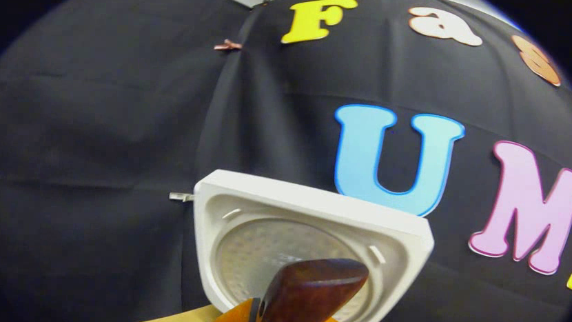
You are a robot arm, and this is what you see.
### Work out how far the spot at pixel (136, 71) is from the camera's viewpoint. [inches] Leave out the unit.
27.7

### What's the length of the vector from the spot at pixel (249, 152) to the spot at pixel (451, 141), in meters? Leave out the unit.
0.533

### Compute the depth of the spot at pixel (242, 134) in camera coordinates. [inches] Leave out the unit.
25.6

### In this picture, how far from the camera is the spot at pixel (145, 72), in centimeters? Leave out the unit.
71.6

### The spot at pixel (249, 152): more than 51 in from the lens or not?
No

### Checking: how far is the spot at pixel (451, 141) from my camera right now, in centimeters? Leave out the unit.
39.7

